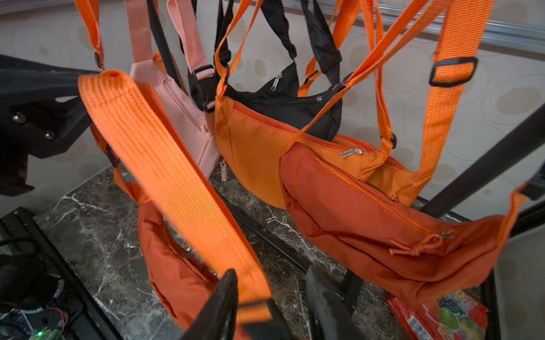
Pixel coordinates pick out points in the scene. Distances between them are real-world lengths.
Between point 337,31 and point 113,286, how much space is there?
0.664m

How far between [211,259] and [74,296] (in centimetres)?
51.4

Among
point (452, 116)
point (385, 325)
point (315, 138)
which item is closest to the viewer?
point (452, 116)

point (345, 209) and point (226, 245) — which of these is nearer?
point (226, 245)

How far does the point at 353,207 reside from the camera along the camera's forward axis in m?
0.272

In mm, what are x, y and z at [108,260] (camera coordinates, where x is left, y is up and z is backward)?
(415, -219, -484)

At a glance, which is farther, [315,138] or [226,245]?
[315,138]

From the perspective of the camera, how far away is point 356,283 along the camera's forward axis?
438 mm

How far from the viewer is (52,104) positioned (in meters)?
0.161

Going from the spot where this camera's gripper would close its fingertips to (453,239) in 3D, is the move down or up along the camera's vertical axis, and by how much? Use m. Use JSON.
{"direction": "down", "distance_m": 0.022}

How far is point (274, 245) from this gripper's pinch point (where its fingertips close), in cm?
43.7

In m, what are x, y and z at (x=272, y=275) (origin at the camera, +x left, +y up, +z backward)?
(-0.001, -0.248, -0.472)

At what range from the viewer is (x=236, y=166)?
36.2cm

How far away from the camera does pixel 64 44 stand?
510mm

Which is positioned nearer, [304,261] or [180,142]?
[180,142]

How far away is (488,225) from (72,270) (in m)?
0.777

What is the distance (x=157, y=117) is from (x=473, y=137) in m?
0.692

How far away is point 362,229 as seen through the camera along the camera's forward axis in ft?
0.872

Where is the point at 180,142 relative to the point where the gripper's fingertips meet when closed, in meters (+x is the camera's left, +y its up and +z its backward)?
(0.071, 0.069, -0.052)

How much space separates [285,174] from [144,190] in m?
0.203

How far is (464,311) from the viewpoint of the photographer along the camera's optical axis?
39.8 centimetres

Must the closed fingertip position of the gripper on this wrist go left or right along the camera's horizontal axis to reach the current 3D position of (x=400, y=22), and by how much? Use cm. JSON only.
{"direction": "right", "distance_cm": 9.6}

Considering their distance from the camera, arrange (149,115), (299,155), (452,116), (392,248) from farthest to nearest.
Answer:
(299,155), (392,248), (452,116), (149,115)

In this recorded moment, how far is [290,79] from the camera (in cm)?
35.2

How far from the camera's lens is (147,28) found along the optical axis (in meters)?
0.350

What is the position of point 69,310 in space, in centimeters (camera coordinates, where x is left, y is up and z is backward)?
(43.7, -28.7, -41.1)

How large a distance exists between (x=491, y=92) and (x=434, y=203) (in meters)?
0.378
